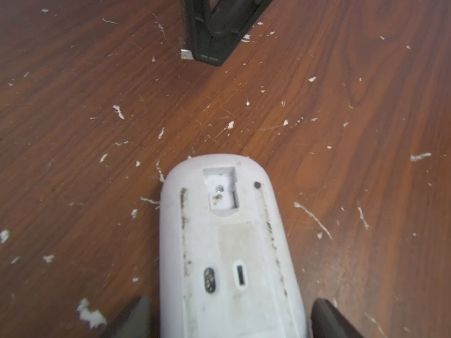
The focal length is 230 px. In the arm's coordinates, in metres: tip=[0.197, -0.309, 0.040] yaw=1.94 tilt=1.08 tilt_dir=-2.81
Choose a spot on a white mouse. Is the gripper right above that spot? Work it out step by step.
White mouse: pixel (227, 252)
Spot straight below the gripper: (229, 300)
Gap right in the picture ~ -0.002 m
Gap up in the picture ~ 0.015 m
Picture right, in the arm's axes = (cos(yaw), sin(yaw)) = (cos(1.94), sin(1.94)) = (-0.361, 0.933)
Picture up, in the arm's axes = (-sin(yaw), cos(yaw)) = (-0.933, -0.361)
Move = gap right * picture right + gap up * picture up = -0.002 * (-0.361, 0.933) + 0.015 * (-0.933, -0.361) = (-0.013, -0.007) m
Goal = tip + move = (0.197, -0.309) + (-0.013, -0.007) = (0.184, -0.316) m
Distance to move = sqrt((-0.013)**2 + (-0.007)**2) = 0.015 m
Lined up (within 0.02 m)? 0.015 < 0.02, so yes
